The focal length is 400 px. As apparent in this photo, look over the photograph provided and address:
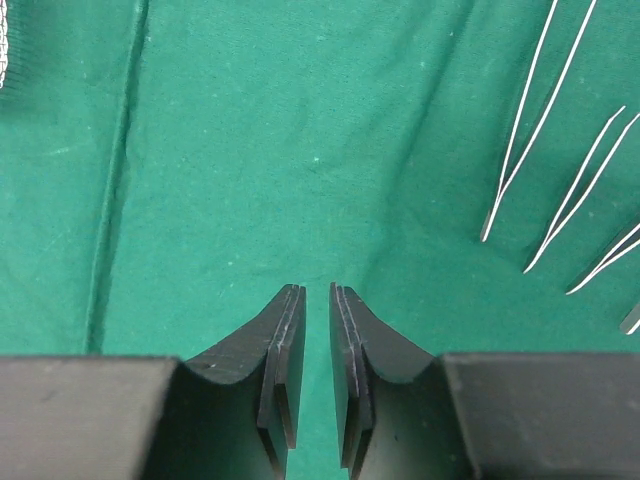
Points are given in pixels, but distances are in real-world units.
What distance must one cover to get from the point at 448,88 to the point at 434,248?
0.09 m

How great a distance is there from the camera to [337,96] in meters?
0.23

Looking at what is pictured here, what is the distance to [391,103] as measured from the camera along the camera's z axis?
0.730 feet

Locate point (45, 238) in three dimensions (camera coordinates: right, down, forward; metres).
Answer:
(-0.202, 0.000, 0.289)

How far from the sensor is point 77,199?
0.901ft

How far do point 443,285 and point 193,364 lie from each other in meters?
0.20

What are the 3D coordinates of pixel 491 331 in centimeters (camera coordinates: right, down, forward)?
(11.2, 6.0, 25.3)

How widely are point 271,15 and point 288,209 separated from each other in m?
0.11

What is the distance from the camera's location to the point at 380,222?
244mm

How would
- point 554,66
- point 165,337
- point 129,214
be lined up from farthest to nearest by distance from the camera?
point 165,337
point 129,214
point 554,66

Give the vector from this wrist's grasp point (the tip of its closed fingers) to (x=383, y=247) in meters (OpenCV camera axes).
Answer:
(0.044, -0.013, 0.099)

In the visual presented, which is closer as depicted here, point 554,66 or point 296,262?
point 554,66

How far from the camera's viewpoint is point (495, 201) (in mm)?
228

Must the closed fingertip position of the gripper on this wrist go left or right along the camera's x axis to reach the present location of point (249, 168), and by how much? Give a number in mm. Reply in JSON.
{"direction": "left", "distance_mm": 40}

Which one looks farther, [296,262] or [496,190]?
[296,262]

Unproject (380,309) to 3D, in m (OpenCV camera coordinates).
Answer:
(0.041, 0.047, 0.261)

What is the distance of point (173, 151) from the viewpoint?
253mm

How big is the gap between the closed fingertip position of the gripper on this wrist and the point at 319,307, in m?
0.12

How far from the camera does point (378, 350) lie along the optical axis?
0.268ft

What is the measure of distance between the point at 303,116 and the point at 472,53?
3.86 inches

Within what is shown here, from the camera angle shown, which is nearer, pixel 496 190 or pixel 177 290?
pixel 496 190

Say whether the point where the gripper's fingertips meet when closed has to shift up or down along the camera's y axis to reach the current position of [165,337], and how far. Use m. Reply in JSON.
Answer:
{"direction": "down", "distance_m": 0.057}

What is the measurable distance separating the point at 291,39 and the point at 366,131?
0.219ft

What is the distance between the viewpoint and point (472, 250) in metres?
0.24

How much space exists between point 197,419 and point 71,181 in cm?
28.7

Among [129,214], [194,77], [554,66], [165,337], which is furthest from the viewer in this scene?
[165,337]

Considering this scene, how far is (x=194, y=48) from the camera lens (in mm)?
232
